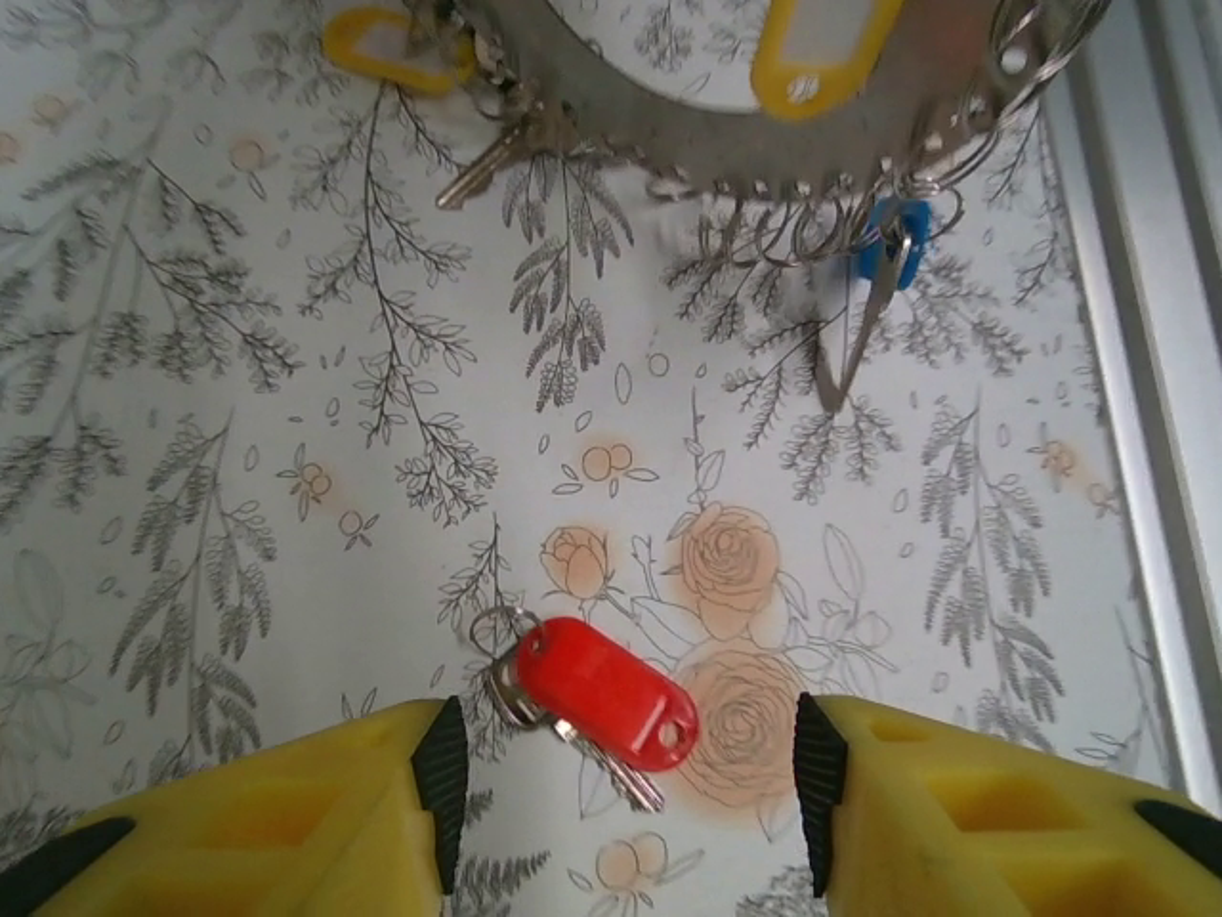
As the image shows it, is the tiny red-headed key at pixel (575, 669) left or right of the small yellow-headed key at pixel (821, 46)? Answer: left
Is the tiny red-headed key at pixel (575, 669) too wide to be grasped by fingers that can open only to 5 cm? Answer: no
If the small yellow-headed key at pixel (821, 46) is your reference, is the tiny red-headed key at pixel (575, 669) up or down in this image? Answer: down
